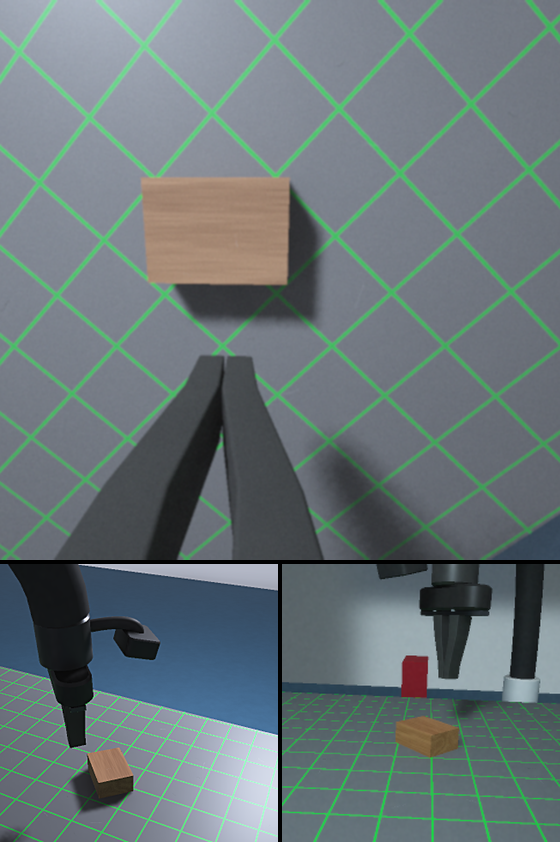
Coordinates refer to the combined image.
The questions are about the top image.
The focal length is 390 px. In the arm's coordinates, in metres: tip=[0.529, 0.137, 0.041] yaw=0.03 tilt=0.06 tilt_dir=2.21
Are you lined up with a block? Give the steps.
Block: pixel (216, 230)
Where the gripper would land: (242, 307)
Error right in the picture ~ -0.011 m
Error up in the picture ~ 0.047 m
Picture right, in the arm's axes = (cos(yaw), sin(yaw)) = (cos(0.03), sin(0.03)) = (1.000, 0.030)
Picture up, in the arm's axes = (-sin(yaw), cos(yaw)) = (-0.030, 1.000)
Move = error right * picture right + error up * picture up = -0.011 * (1.000, 0.030) + 0.047 * (-0.030, 1.000) = (-0.012, 0.047) m
New position = tip + move = (0.529, 0.137) + (-0.012, 0.047) = (0.517, 0.184) m
Length of the move = sqrt((-0.012)**2 + 0.047**2) = 0.049 m
Lined up (within 0.02 m)? 0.049 >= 0.02, so no
